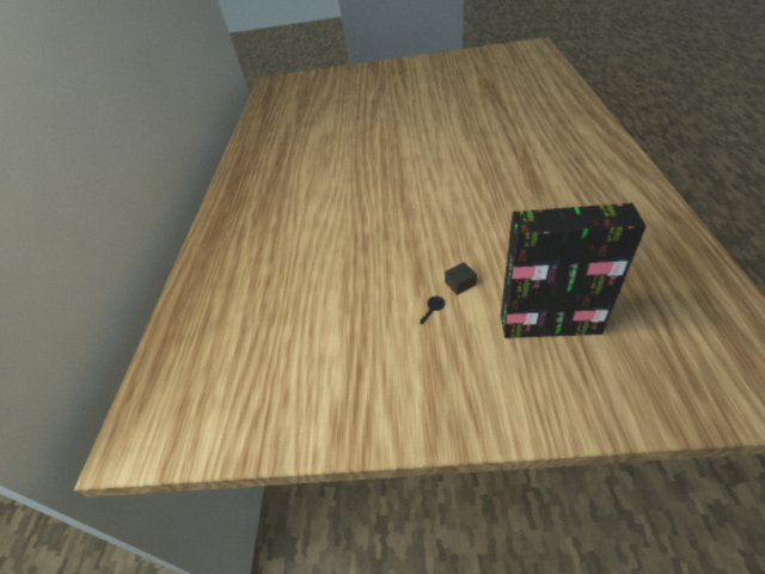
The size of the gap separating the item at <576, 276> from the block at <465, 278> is 0.068 m.
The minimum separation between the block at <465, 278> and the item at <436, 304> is 0.022 m.
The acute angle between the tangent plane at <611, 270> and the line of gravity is 0°.
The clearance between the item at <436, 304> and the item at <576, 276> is 0.082 m.
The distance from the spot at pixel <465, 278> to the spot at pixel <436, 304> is 0.059 m.
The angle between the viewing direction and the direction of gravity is 44°.
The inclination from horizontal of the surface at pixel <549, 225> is 1°.
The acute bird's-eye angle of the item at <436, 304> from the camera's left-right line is 63°.
